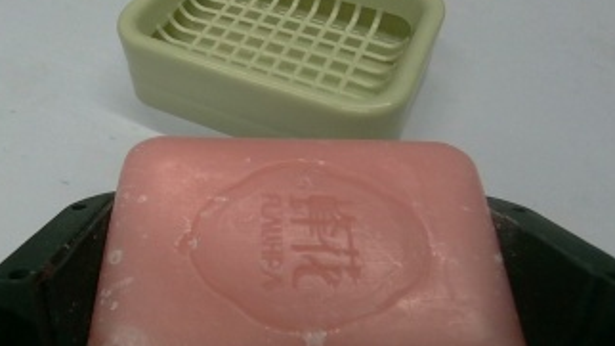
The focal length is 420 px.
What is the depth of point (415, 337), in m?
0.067
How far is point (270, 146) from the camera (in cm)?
8.7
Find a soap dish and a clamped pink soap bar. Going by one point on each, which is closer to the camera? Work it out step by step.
Soap dish: at (283, 48), depth ≈ 17.9 cm
Clamped pink soap bar: at (302, 266), depth ≈ 7.3 cm
Depths: 7.3 < 17.9
Closer to the camera: clamped pink soap bar
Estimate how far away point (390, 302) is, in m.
0.070
